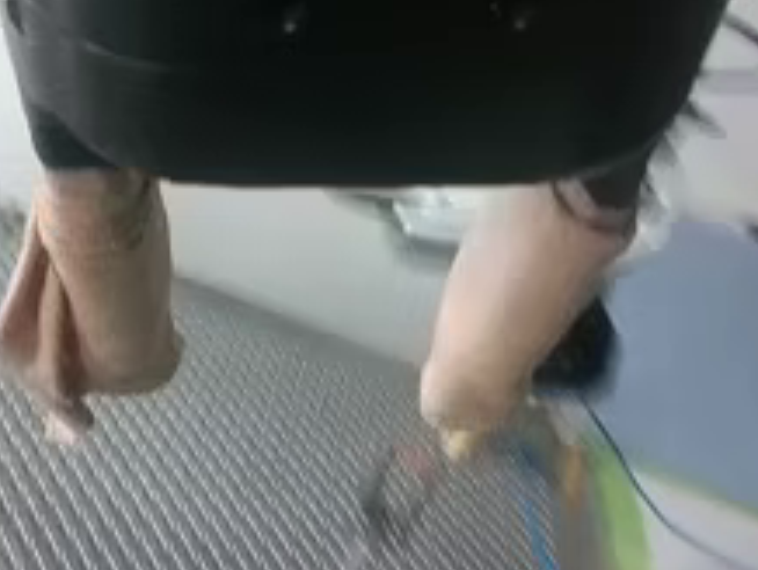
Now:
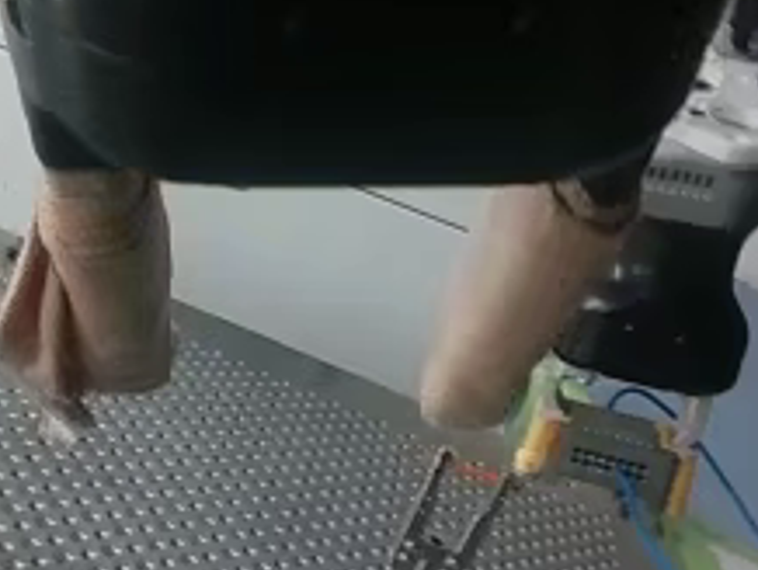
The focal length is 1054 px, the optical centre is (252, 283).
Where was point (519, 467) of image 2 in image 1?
[453, 465]
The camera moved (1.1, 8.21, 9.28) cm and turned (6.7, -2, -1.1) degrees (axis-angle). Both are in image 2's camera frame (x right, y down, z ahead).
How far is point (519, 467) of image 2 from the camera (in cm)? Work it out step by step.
Same point in image 1: (453, 465)
Lens distortion: small
Corrected for the turn = (453, 465) rotated by (-6.7, 2, 1.1) degrees = (493, 601)
Disparity in y = 601 − 467 = 134 px
Pixels from centre = 601 − 283 = 318 px
Depth = (focal length × move down − pixels from centre × move ahead) / disparity = (1054 × 8.21 − 318 × 9.28) / 134 = (8653.34 − 2951.04) / 134 = 5702.3 / 134 = 42.6 cm
